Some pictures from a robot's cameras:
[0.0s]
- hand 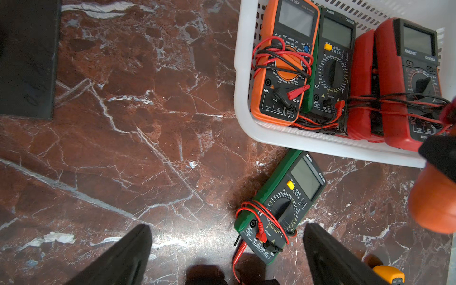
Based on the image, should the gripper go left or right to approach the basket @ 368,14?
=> right
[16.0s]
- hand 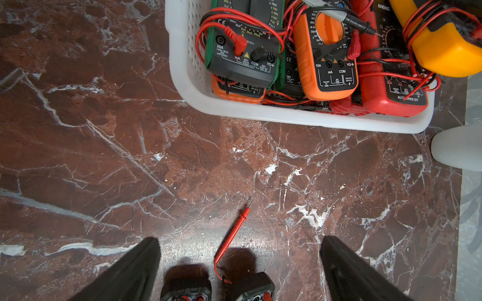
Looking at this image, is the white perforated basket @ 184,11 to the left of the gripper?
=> yes
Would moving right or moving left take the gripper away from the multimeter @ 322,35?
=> left
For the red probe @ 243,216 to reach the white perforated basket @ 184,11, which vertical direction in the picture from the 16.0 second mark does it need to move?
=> up
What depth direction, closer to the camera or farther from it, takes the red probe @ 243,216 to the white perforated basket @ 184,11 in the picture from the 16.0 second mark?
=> closer
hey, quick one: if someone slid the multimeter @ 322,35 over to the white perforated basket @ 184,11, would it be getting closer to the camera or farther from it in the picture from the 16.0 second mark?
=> closer
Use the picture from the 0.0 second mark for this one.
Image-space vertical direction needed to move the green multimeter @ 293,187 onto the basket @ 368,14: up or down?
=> up
